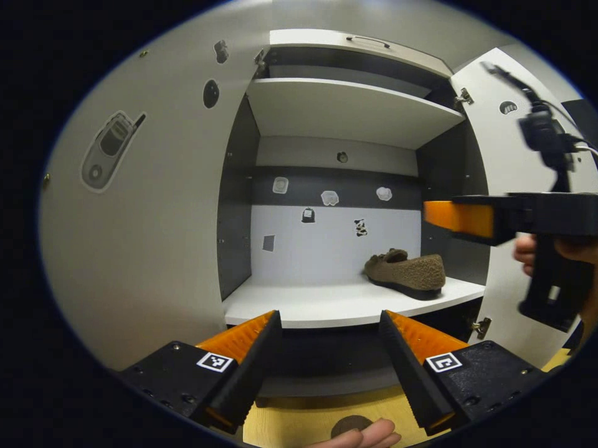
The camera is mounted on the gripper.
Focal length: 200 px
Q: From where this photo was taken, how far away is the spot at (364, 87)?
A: 280 millimetres
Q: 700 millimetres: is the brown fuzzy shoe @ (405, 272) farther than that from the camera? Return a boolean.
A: false
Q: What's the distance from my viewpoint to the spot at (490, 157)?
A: 220 millimetres
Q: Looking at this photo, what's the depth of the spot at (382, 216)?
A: 499 millimetres
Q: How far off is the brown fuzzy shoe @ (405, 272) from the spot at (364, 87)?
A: 400 millimetres
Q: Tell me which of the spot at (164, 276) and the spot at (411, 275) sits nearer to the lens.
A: the spot at (164, 276)
